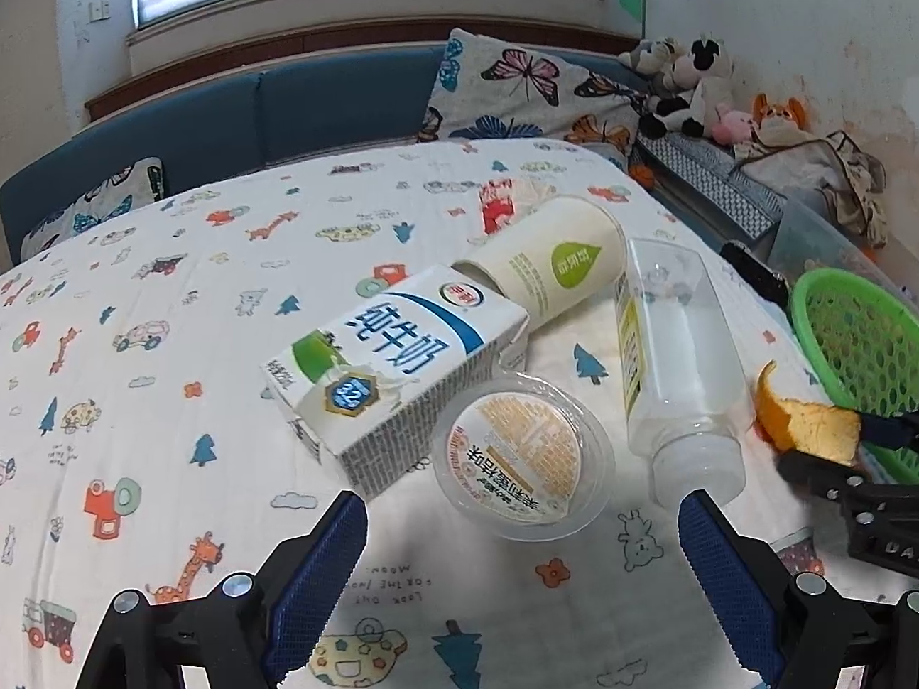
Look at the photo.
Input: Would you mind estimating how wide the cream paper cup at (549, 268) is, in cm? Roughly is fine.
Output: 6 centimetres
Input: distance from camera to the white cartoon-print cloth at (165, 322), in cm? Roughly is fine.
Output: 23 centimetres
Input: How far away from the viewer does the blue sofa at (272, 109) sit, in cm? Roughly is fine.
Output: 84 centimetres
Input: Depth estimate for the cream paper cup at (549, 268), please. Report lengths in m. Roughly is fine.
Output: 0.21 metres
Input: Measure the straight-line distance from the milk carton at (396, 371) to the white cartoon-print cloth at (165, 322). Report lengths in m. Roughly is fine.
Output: 0.21 metres
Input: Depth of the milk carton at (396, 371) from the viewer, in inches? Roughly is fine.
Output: 6 inches
